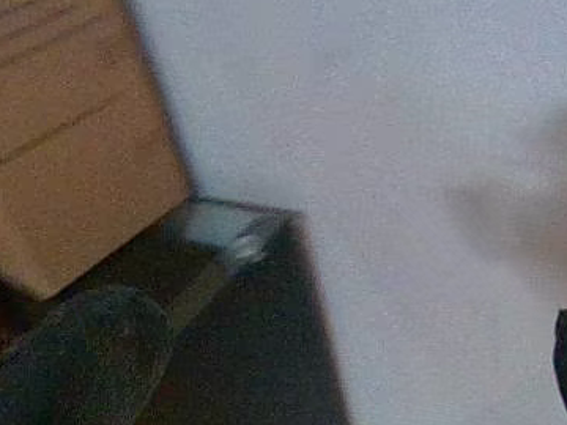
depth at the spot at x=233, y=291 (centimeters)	50.7
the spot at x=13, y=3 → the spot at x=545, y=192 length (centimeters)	39.1
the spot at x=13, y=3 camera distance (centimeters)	46.3
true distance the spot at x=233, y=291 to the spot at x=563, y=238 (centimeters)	25.0
